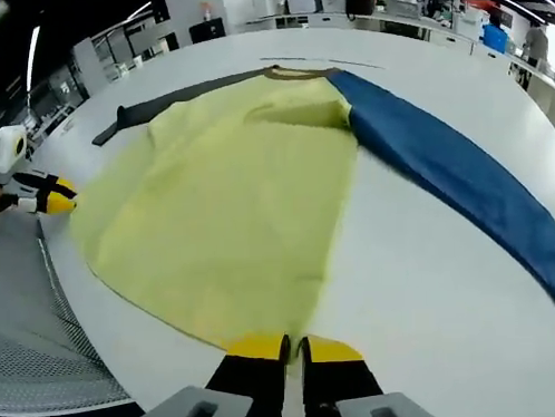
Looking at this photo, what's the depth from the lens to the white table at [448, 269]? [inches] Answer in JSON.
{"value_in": 4.8}
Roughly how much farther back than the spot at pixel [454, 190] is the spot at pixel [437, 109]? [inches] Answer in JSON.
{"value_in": 3.4}
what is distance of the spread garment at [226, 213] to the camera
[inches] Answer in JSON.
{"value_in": 7.2}
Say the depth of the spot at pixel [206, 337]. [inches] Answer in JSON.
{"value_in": 4.9}
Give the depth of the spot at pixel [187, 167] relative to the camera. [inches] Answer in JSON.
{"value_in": 9.2}
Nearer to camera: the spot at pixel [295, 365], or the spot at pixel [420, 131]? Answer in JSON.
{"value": "spot at pixel [295, 365]"}
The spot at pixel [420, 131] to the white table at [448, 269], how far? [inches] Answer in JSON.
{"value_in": 6.3}
